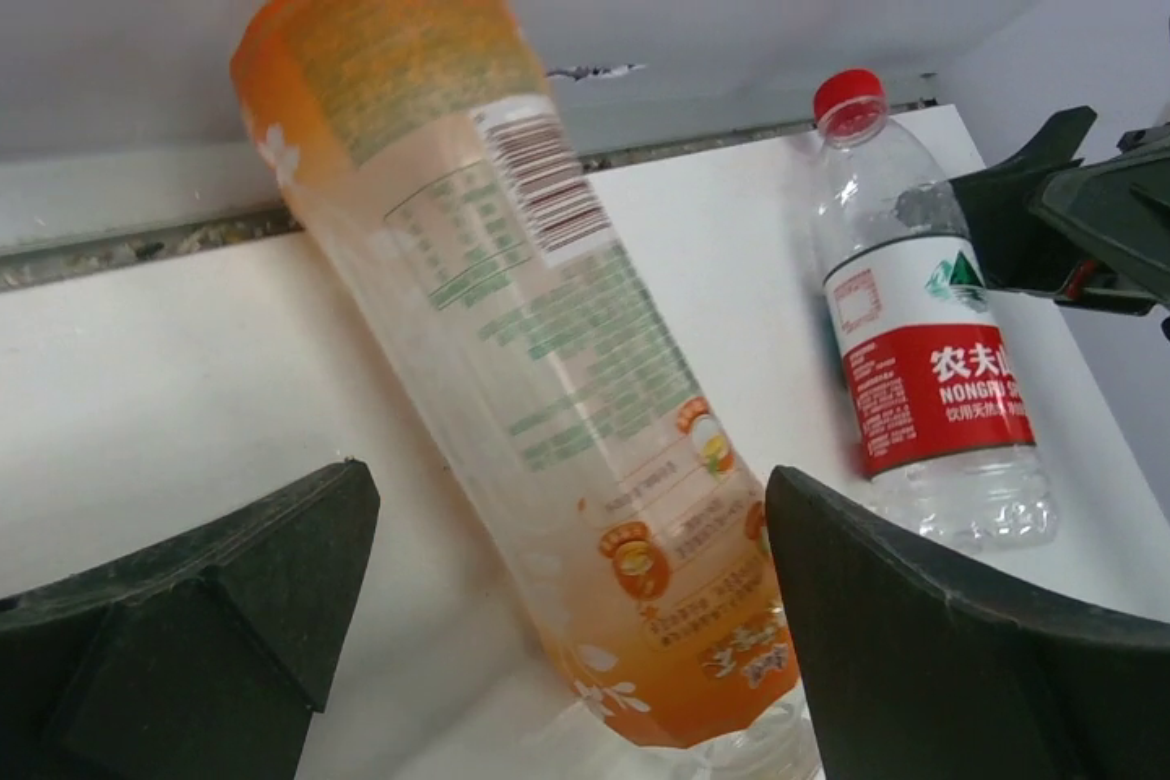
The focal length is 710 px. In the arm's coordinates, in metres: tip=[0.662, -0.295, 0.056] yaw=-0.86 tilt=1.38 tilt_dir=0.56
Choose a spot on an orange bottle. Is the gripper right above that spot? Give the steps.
Orange bottle: at (541, 359)
Spot straight below the gripper: (567, 476)
Error right in the image ≈ -0.018 m
Error up in the image ≈ 0.014 m
Image right, in the arm's axes = (cos(yaw), sin(yaw)) = (cos(-0.86), sin(-0.86)) = (0.652, -0.758)
Image up, in the arm's axes = (-sin(yaw), cos(yaw)) = (0.758, 0.652)
Move = error right × image right + error up × image up = -0.018 × (0.652, -0.758) + 0.014 × (0.758, 0.652) = (-0.001, 0.023) m
Target = tip + move = (0.662, -0.295) + (-0.001, 0.023) = (0.661, -0.272) m
Length of the move = √((-0.001)² + 0.023²) = 0.023 m
Lined up (within 0.02 m)? 0.023 ≥ 0.02, so no
